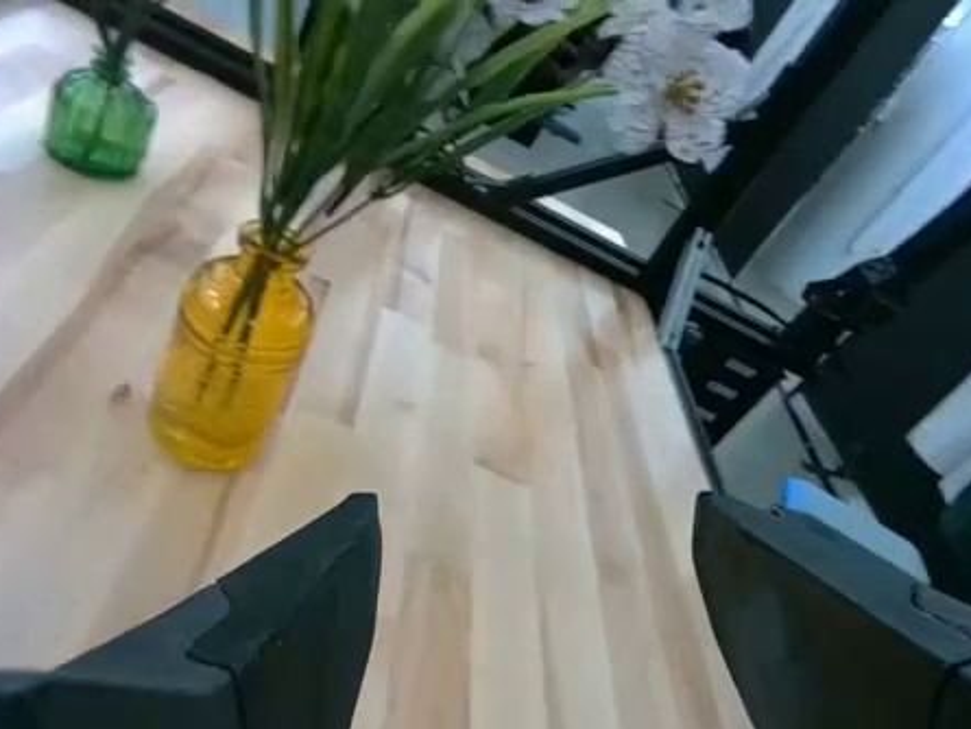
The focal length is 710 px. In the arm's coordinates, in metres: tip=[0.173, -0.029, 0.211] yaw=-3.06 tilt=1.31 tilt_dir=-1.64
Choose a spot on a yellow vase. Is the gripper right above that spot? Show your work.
Yellow vase: pixel (243, 326)
Going straight down, the gripper lands: below the image
Error right in the image ≈ -0.064 m
Error up in the image ≈ 0.206 m
Image right, in the arm's axes = (cos(yaw), sin(yaw)) = (cos(-3.06), sin(-3.06)) = (-0.997, -0.082)
Image up, in the arm's axes = (-sin(yaw), cos(yaw)) = (0.082, -0.997)
Move = error right · image right + error up · image up = -0.064 · (-0.997, -0.082) + 0.206 · (0.082, -0.997) = (0.081, -0.200) m
Target = tip + move = (0.173, -0.029) + (0.081, -0.200) = (0.254, -0.229) m
Distance to move = √(0.081² + (-0.200)²) = 0.216 m
Lined up (within 0.02 m)? 0.216 ≥ 0.02, so no
